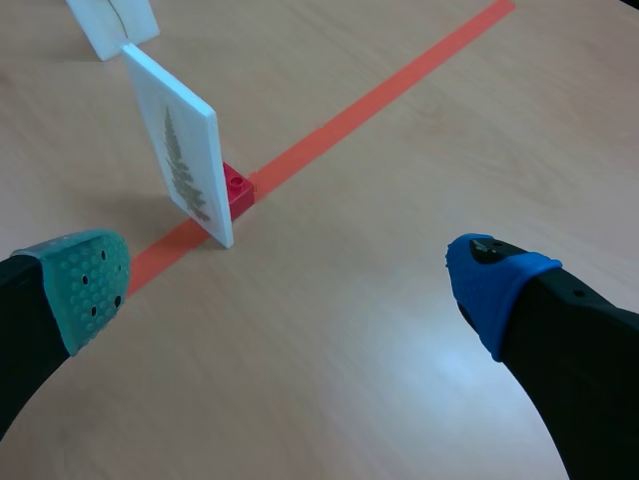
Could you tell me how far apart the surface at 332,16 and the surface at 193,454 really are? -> about 387 millimetres
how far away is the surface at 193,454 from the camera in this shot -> about 204 millimetres
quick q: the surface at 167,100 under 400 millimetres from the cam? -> yep
